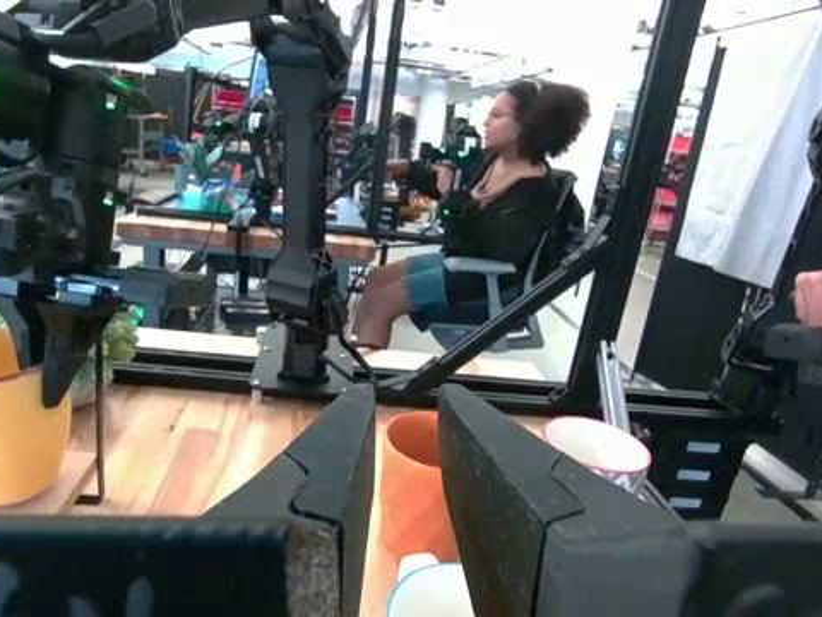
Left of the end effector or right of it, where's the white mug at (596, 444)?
Right

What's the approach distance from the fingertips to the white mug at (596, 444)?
Approx. 29.9 centimeters

